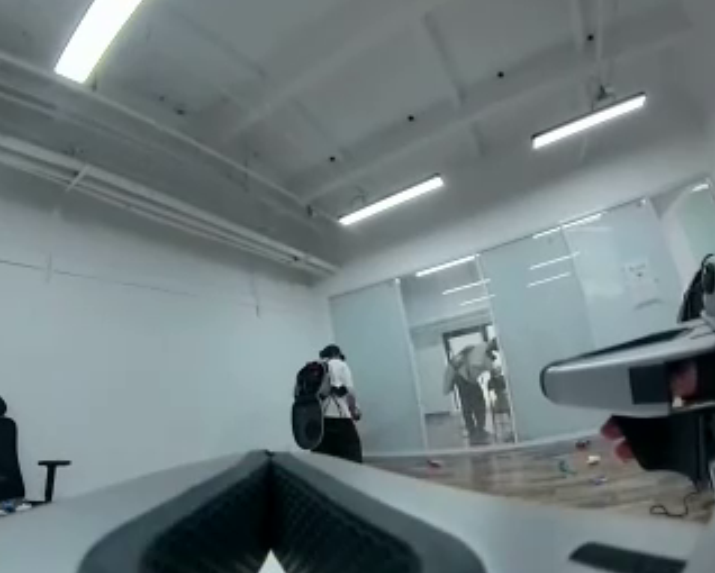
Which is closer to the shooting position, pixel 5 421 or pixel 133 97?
pixel 5 421

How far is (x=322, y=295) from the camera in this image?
5191 millimetres

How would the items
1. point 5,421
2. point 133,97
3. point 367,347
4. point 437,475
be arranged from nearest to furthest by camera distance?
point 5,421, point 133,97, point 437,475, point 367,347

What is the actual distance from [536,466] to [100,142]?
4897mm

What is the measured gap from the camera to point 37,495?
1.332 metres

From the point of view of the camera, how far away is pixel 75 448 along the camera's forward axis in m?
1.683

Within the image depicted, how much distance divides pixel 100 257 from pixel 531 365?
4.562m

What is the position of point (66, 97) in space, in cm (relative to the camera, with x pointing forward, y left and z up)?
(168.4, 201.4, 143.3)

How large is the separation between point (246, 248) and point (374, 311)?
2040 millimetres

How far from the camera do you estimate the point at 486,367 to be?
13.429 feet

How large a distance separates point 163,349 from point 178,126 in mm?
2166

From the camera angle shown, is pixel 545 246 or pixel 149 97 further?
pixel 545 246

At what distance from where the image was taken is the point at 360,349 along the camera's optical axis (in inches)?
187.58

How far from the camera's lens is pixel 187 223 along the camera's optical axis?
9.199 feet

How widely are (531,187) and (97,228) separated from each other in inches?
189.55

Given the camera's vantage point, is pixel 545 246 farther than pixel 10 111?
Yes

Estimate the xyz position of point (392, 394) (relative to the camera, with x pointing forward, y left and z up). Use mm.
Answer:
(4471, -493, -1422)

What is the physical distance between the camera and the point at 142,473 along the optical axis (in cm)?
210.3

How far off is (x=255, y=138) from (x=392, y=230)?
2317mm

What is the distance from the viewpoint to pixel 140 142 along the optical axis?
2.277m

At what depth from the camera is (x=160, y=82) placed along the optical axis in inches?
90.91

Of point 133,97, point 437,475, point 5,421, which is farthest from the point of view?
point 437,475

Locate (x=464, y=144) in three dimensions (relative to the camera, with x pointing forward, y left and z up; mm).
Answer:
(4228, -1402, 1773)
